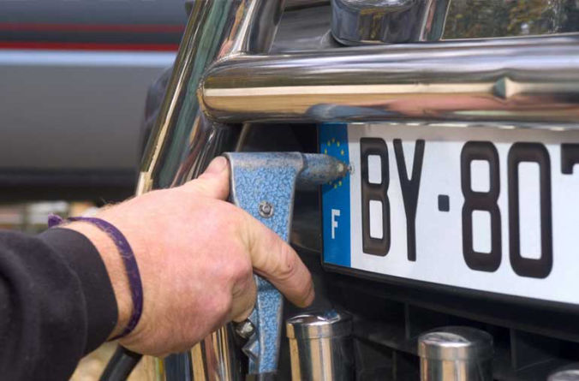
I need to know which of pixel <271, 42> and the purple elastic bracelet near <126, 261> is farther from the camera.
pixel <271, 42>
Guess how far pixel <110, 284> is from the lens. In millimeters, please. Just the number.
928
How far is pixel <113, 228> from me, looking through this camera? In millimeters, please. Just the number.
959
